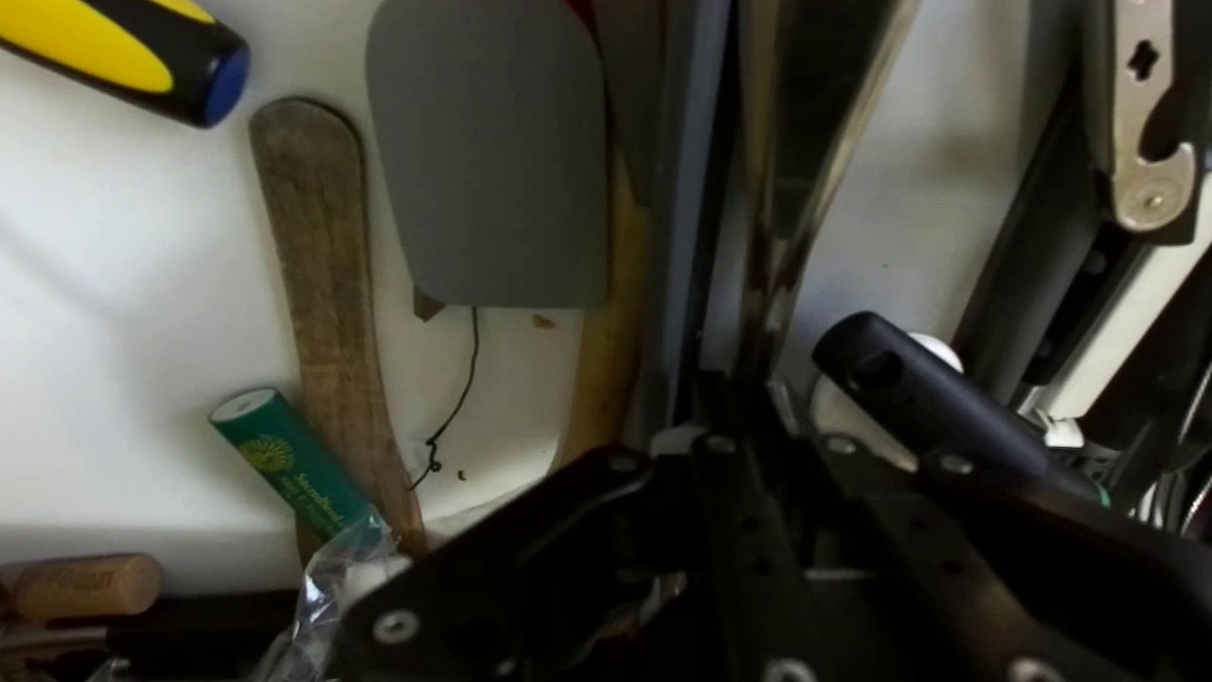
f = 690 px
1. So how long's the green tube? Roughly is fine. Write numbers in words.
fifty-six millimetres
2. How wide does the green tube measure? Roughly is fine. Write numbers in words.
twenty-one millimetres
